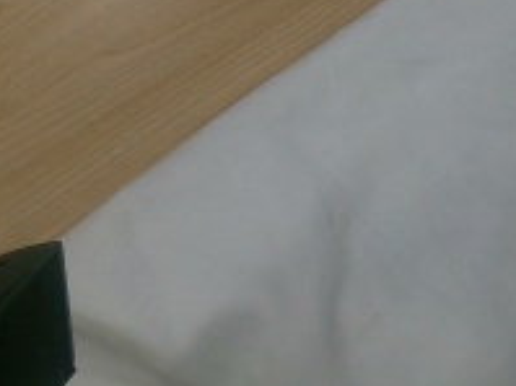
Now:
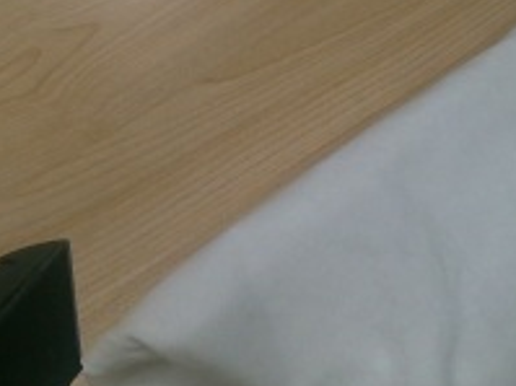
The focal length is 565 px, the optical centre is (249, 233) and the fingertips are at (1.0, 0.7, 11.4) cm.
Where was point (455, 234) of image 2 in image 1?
[345, 183]
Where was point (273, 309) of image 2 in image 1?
[158, 263]
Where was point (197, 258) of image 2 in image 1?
[86, 220]
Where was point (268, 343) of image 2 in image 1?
[159, 296]
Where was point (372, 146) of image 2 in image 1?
[260, 102]
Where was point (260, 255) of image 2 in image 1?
[149, 212]
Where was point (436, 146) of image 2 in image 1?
[328, 99]
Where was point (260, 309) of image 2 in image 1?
[145, 264]
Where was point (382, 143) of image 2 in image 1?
[270, 99]
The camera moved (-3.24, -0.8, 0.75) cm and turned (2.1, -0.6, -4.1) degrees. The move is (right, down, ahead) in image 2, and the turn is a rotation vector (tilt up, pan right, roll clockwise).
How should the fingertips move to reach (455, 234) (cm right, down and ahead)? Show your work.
In image 1: (345, 183)
Lens distortion: small
Corrected for the turn = (345, 183) rotated by (-2.1, 0.6, 4.1) degrees = (353, 211)
Shift in x = 353 - 455 = -102 px
Pixels from centre = 353 - 249 = 104 px
Depth = (focal length * move right - pixels from centre * move ahead) / shift = (565 * (-3.24) - 104 * 0.75) / (-102) = (-1830.6 - 78) / (-102) = -1908.6 / (-102) = 18.7 cm
Right of the camera = (x - centre x) * depth / focal length = (455 - 249) * 18.7 / 565 = 6.8 cm
Down from the camera = (y - centre y) * depth / focal length = (234 - 233) * 18.7 / 565 = 0.0 cm
From the fingertips = (right, down, depth) - fingertips = (6.8, 0.0, 18.7) - (1.0, 0.7, 11.4) = (5.8, -0.7, 7.3) cm
Would the fingertips close on that exact spot? no
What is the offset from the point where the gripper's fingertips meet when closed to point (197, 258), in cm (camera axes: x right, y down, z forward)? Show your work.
In image 1: (86, 220)
Lens distortion: small
Corrected for the turn = (86, 220) rotated by (-2.1, 0.6, 4.1) degrees = (93, 229)
Shift in x = 93 - 197 = -104 px
Pixels from centre = 93 - 249 = -156 px
Depth = (focal length * move right - pixels from centre * move ahead) / shift = (565 * (-3.24) - (-156) * 0.75) / (-104) = (-1830.6 - (-117)) / (-104) = -1713.6 / (-104) = 16.5 cm
Right of the camera = (x - centre x) * depth / focal length = (197 - 249) * 16.5 / 565 = -1.5 cm
Down from the camera = (y - centre y) * depth / focal length = (258 - 233) * 16.5 / 565 = 0.7 cm
From the fingertips = (right, down, depth) - fingertips = (-1.5, 0.7, 16.5) - (1.0, 0.7, 11.4) = (-2.5, 0.0, 5.1) cm
Would the fingertips close on that exact spot? no
